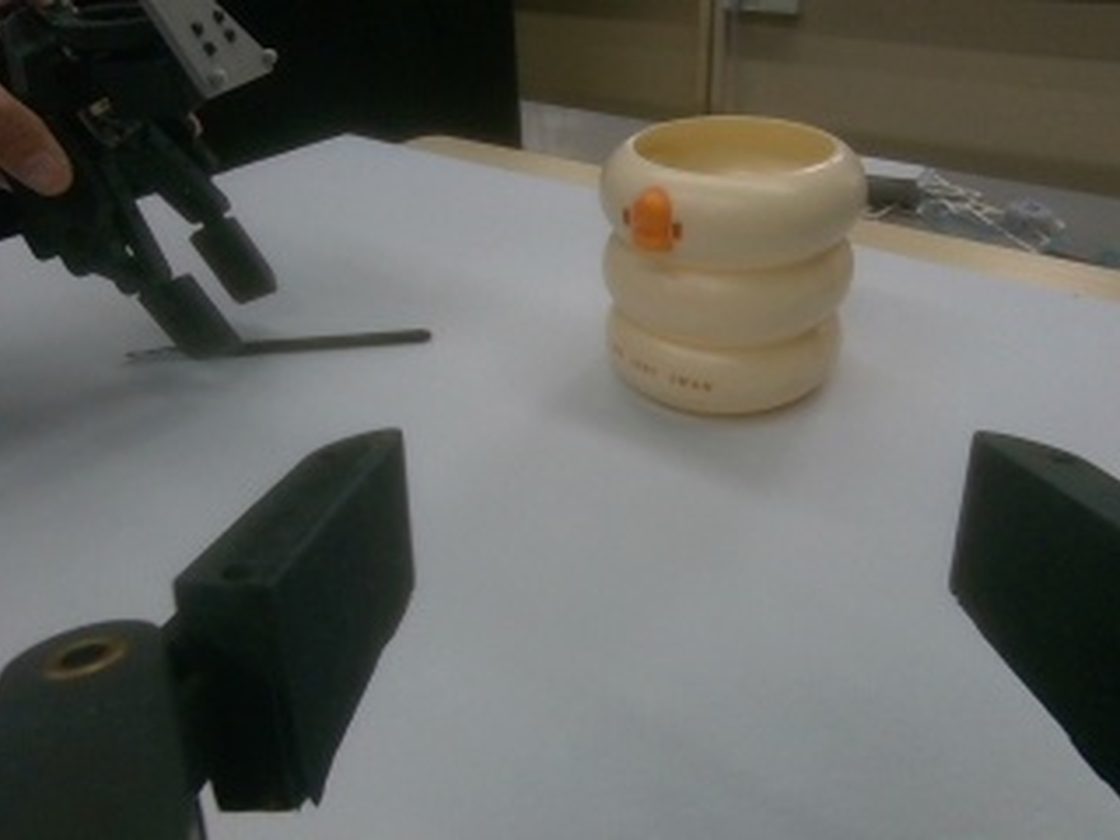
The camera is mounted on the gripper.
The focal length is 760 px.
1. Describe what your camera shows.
A cream-coloured, ring-shaped container with an orange beak-like detail stands on a white surface between your dark gripper fingers, while another dark gripper touches a thin stick-like object on the left and part of a person's hand shows at the edge.
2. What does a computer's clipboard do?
It temporarily holds data you have copied or cut so that you can paste it elsewhere.
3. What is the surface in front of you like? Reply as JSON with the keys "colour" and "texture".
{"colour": "white", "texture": "smooth"}
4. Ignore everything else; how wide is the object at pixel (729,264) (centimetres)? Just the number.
9.7
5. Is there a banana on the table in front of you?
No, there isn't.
